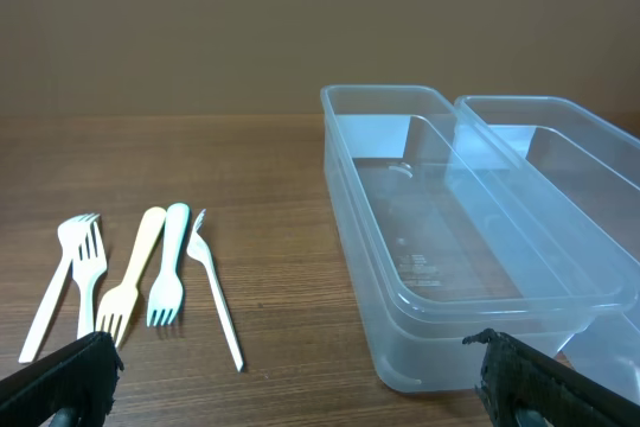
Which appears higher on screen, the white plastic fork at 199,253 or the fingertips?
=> the white plastic fork at 199,253
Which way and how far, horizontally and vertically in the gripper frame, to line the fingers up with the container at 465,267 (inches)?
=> right: 5.8 inches, down: 4.8 inches
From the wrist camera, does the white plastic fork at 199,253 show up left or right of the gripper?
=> left
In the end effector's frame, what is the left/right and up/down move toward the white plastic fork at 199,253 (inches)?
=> left: 3.5 inches, down: 4.3 inches
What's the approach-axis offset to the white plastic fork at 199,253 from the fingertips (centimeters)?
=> approximately 22.0 centimeters
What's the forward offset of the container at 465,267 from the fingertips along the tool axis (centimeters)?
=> approximately 21.9 centimeters
